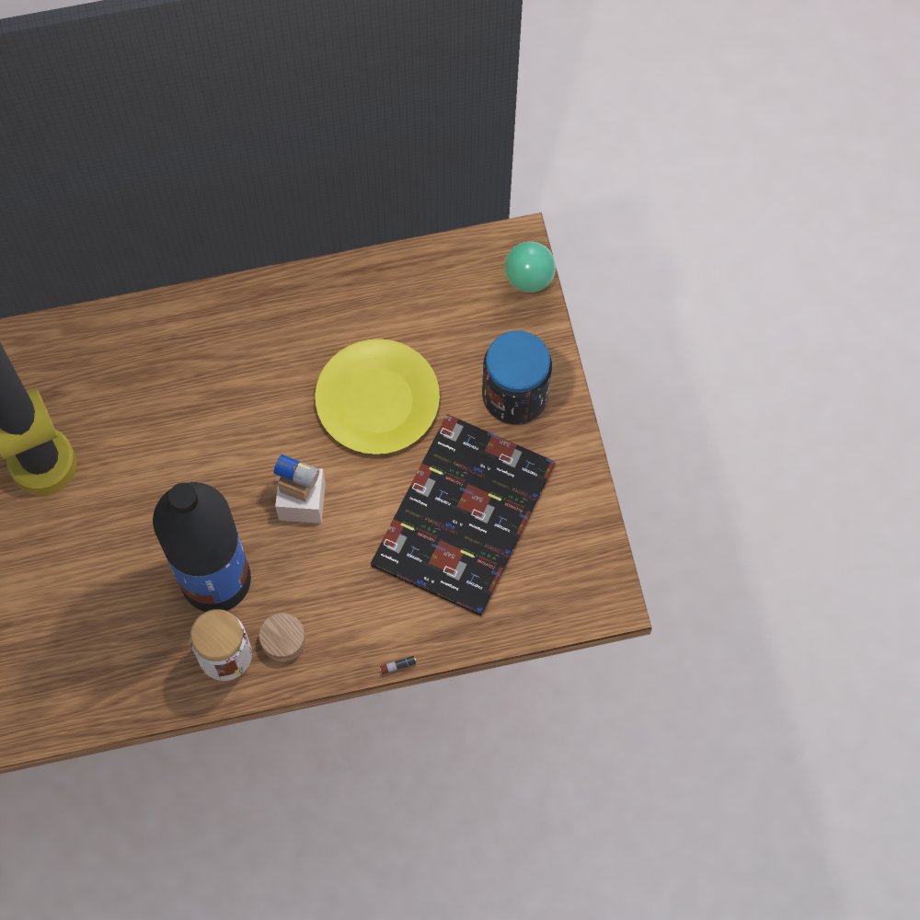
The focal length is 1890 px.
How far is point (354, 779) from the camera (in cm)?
309.8
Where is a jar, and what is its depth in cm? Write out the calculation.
Position in the image: (516, 377)
Endpoints: (483, 375), (550, 378)
Size in the image = sqrt((550 - 483)**2 + (378 - 375)**2) = 67 px
Real size ~ 8.3 cm
Depth = focal length * real size / size in the image = 1890 * 8.3 / 67 = 234.1 cm
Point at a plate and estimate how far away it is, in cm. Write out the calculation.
Position in the image: (377, 396)
Endpoints: (334, 438), (419, 354)
Size in the image = sqrt((419 - 334)**2 + (438 - 354)**2) = 120 px
Real size ~ 15.7 cm
Depth = focal length * real size / size in the image = 1890 * 15.7 / 120 = 247.3 cm
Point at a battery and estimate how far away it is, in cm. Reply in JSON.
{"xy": [397, 664], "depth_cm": 230.9}
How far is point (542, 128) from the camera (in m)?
3.53
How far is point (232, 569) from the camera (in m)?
2.23
